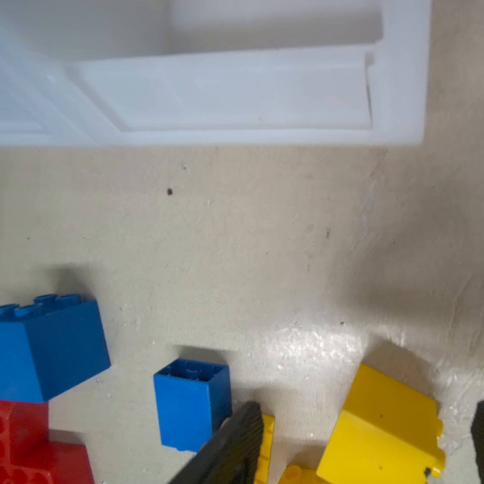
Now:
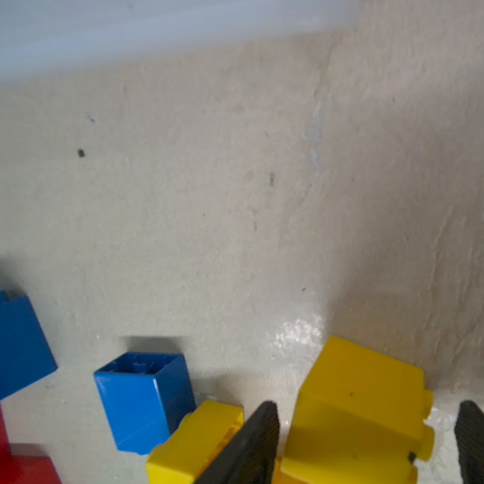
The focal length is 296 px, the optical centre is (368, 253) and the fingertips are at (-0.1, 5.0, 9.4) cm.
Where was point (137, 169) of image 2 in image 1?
[215, 211]
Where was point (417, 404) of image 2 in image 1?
[433, 428]
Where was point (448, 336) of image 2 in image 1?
[459, 375]
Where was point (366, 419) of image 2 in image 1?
[394, 437]
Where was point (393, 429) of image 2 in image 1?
[413, 447]
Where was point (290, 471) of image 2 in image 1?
[325, 476]
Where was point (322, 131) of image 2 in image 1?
[374, 202]
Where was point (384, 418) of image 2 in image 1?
[408, 438]
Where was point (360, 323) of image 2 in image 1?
[386, 357]
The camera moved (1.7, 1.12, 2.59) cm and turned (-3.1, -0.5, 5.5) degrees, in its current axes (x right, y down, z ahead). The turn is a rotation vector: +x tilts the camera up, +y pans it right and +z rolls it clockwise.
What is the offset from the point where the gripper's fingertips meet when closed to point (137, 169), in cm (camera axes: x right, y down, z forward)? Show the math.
Same point in image 1: (215, 211)
Lens distortion: small
Without the rotation = (215, 211) rotated by (3.1, 0.5, -5.5) degrees = (213, 210)
Shift in x = 213 - 137 = 76 px
Pixels from centre = 213 - 368 = -155 px
Depth = (focal length · move right - pixels from centre · move ahead) / shift = (296 · 1.7 - (-155) · 2.59) / 76 = (503.2 - (-401.45)) / 76 = 904.65 / 76 = 11.9 cm
Right of the camera ≈ -9.3 cm
Down from the camera ≈ -3.2 cm
Offset = (right, down, depth) - fingertips = (-9.3, -3.2, 11.9) - (-0.1, 5.0, 9.4) = (-9.2, -8.2, 2.5) cm
Between the fingers? no
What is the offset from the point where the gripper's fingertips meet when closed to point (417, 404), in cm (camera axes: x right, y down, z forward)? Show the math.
Same point in image 1: (433, 428)
Lens distortion: small
Without the rotation = (433, 428) rotated by (3.1, 0.5, -5.5) degrees = (449, 401)
Shift in x = 449 - 417 = 32 px
Pixels from centre = 449 - 368 = 81 px
Depth = (focal length · move right - pixels from centre · move ahead) / shift = (296 · 1.7 - 81 · 2.59) / 32 = (503.2 - 209.79) / 32 = 293.41 / 32 = 9.2 cm
Right of the camera ≈ 1.5 cm
Down from the camera ≈ 4.4 cm
Offset = (right, down, depth) - fingertips = (1.5, 4.4, 9.2) - (-0.1, 5.0, 9.4) = (1.6, -0.6, -0.2) cm
Between the fingers? yes
